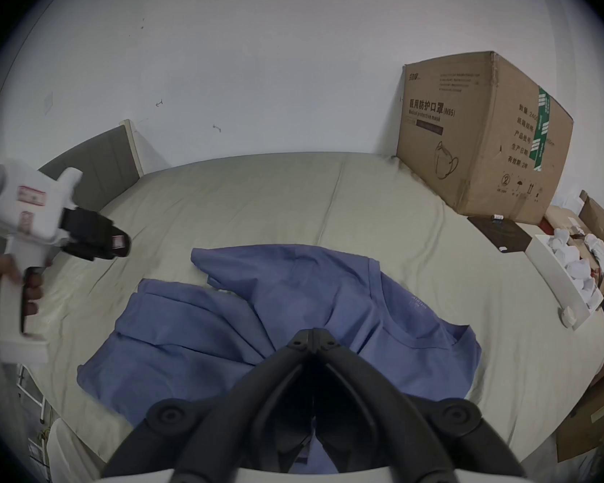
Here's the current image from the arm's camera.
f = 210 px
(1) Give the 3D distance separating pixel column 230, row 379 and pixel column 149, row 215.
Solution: 58.0 centimeters.
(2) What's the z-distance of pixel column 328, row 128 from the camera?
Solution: 91.1 centimeters.
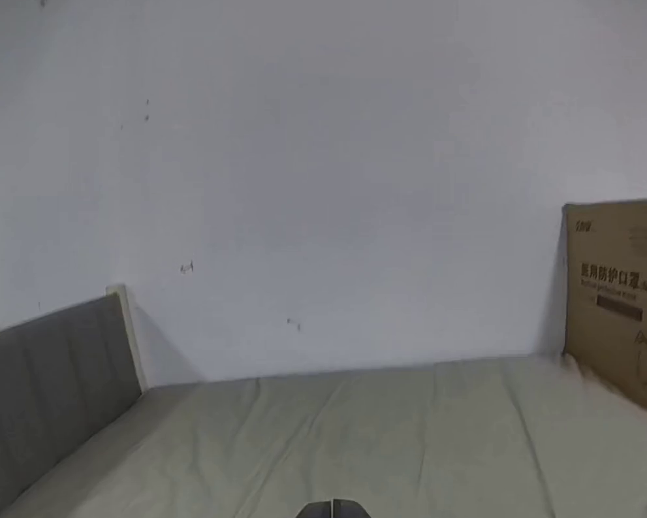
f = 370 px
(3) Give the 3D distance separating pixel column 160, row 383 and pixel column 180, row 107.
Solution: 97.4 centimeters.
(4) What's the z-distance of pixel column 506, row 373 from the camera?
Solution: 94.6 centimeters.
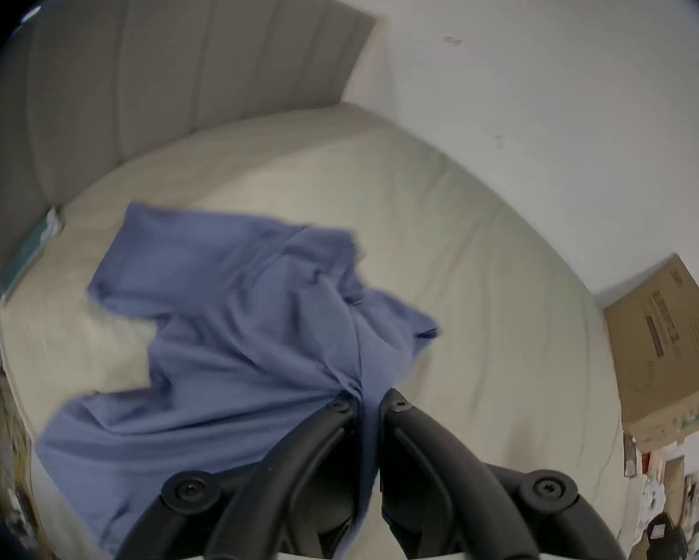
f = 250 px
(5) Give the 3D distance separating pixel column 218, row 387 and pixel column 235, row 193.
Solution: 27.4 centimeters.
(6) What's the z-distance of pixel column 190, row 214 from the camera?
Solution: 27.0 centimeters.
